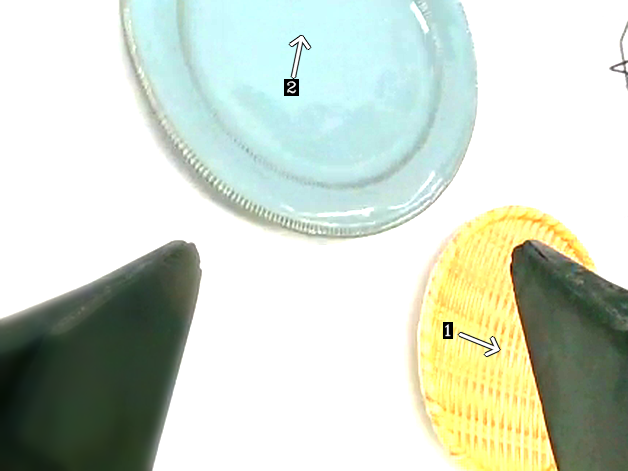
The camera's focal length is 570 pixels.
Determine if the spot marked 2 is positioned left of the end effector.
yep
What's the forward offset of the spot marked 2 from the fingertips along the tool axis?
~183 mm
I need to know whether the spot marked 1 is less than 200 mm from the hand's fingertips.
nope
